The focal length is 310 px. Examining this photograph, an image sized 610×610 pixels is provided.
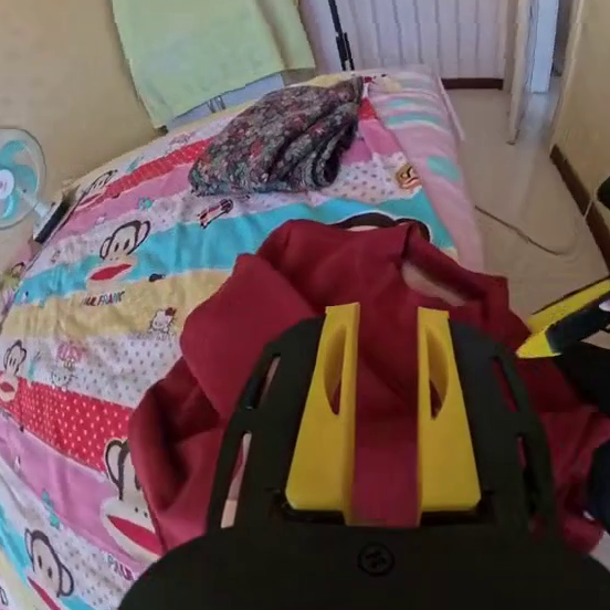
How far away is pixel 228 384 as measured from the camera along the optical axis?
0.365 metres

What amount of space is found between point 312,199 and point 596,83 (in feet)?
4.591

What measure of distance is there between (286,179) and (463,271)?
0.385m

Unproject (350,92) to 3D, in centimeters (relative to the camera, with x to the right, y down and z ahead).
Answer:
(8.2, -52.2, 66.6)

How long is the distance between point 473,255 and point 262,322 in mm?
313

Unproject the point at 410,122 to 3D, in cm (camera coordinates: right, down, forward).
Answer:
(20.6, -40.3, 58.8)

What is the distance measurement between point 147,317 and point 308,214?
0.353 m

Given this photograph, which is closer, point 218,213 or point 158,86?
point 218,213

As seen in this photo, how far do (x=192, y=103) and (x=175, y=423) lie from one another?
7.188ft

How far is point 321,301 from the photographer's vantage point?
39.9cm

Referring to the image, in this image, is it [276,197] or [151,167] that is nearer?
[276,197]

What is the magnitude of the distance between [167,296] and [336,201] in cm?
35.4

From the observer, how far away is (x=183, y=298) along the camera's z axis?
1.819 feet

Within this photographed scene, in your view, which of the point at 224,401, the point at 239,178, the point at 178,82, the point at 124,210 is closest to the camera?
the point at 224,401

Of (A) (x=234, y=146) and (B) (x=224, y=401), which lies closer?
(B) (x=224, y=401)

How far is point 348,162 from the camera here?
57.4 cm

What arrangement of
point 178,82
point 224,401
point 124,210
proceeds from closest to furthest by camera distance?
point 224,401 → point 124,210 → point 178,82

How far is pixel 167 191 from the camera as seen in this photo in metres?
0.803

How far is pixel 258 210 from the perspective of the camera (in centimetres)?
60.2

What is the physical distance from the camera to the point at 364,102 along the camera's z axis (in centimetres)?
67.4

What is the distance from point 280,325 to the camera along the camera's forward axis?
0.377m

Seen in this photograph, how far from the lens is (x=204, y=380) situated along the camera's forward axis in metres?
0.380

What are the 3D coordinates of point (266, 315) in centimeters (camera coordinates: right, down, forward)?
(-4.7, 1.3, 38.9)
